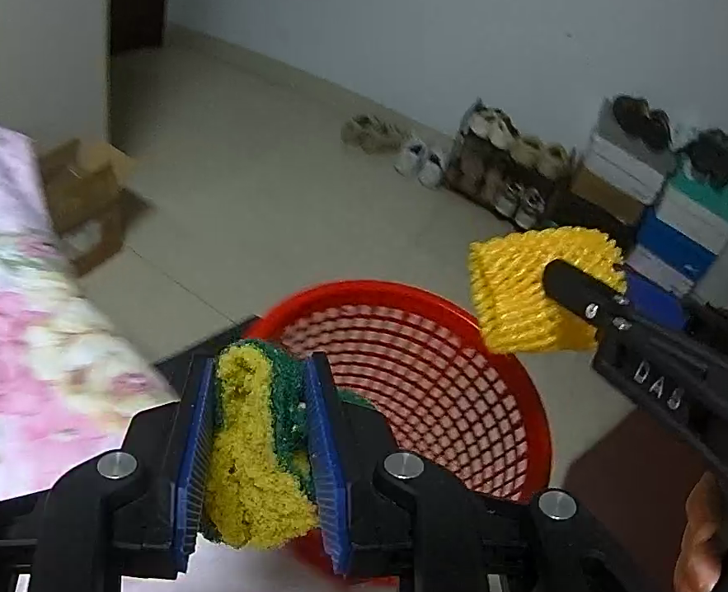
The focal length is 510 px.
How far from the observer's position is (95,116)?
1028 mm

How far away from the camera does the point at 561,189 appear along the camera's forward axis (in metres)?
1.597

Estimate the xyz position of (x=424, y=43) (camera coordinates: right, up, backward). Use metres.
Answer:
(0.260, 0.922, -1.724)

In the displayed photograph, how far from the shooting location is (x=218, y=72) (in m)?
1.993

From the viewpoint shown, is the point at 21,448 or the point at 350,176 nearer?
the point at 21,448

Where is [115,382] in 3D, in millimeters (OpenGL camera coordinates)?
(-122, -46, -231)

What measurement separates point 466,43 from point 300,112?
70.8 centimetres

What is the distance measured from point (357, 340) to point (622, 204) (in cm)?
148.5

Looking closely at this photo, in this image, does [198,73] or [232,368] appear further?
[198,73]

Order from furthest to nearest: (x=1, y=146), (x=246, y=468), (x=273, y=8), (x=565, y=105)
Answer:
(x=273, y=8) > (x=565, y=105) > (x=1, y=146) > (x=246, y=468)

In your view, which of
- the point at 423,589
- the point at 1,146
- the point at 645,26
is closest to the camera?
the point at 423,589

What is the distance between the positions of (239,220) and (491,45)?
3.581 ft

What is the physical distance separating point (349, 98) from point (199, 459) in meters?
2.076

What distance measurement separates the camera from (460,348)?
0.369 meters

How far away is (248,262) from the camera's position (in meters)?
1.272

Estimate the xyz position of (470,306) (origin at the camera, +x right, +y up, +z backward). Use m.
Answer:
(0.299, -0.032, -1.403)

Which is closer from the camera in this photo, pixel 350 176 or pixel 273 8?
pixel 350 176

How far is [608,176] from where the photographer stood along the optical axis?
1507 mm

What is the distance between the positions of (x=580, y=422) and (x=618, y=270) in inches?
45.44

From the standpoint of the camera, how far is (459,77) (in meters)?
1.747

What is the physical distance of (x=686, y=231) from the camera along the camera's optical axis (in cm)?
145.1

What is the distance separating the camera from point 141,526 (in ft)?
0.207

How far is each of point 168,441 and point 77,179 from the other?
3.499ft
